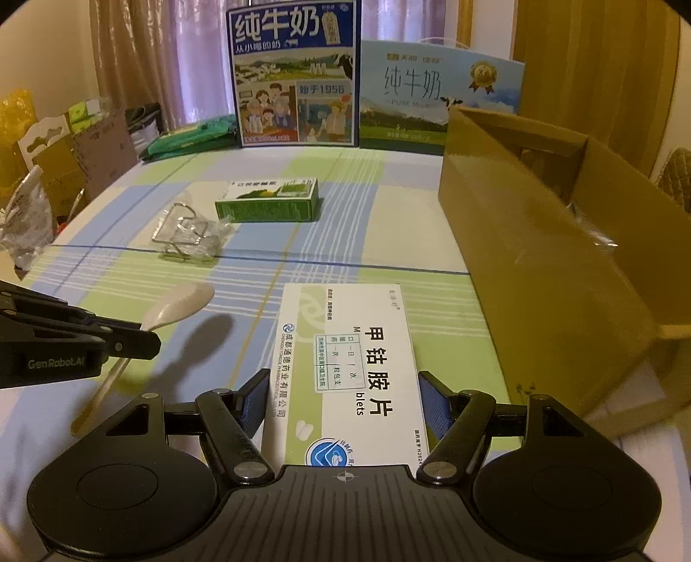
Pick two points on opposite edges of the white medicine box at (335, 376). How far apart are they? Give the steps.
Physical size ≈ 6.3 cm
Edges: (270, 375), (417, 379)
Apparent size = √((417 − 270)² + (379 − 375)²) = 147 px
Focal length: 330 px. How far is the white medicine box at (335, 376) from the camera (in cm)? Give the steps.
Depth = focal length × physical size ÷ apparent size = 330 × 6.3 ÷ 147 = 14.1 cm
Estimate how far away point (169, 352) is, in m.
0.233
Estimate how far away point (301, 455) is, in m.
0.111
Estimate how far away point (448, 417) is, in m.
0.099
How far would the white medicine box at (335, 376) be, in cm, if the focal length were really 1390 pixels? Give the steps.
Depth = focal length × physical size ÷ apparent size = 1390 × 6.3 ÷ 147 = 59.6 cm
